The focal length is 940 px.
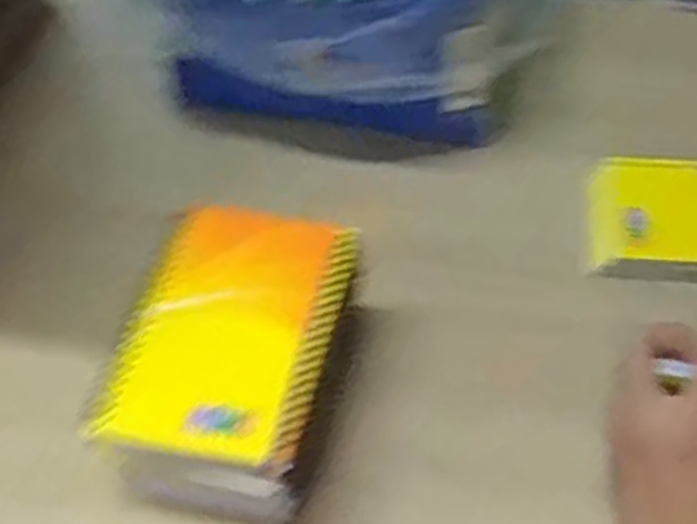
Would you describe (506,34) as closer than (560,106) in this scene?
Yes

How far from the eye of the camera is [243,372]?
43.9cm

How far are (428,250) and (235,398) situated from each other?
0.195m

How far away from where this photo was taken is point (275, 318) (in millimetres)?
453

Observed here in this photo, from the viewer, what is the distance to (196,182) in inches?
25.26

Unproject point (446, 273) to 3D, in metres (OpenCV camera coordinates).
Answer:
(0.061, 0.007, 0.578)

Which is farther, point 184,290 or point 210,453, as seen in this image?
point 184,290

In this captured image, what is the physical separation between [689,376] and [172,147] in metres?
0.375

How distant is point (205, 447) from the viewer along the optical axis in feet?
1.371

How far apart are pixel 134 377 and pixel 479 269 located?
0.238 meters

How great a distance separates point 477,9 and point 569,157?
14.1 centimetres

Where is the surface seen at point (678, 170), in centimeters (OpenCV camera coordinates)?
(20.8, -5.8, 57.4)

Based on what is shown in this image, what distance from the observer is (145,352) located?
0.444 m

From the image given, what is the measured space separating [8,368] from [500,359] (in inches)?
10.79

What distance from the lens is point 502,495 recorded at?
0.494 meters

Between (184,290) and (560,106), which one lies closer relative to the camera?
(184,290)

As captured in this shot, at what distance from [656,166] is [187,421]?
0.329 metres

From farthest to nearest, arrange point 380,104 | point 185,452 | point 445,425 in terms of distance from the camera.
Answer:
1. point 380,104
2. point 445,425
3. point 185,452

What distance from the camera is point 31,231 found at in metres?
0.627

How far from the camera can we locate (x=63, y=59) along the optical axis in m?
0.673

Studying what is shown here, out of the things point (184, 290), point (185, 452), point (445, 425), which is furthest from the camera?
point (445, 425)

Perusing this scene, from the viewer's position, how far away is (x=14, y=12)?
0.737 m

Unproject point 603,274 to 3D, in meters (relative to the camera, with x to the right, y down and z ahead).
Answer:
(0.154, 0.008, 0.555)
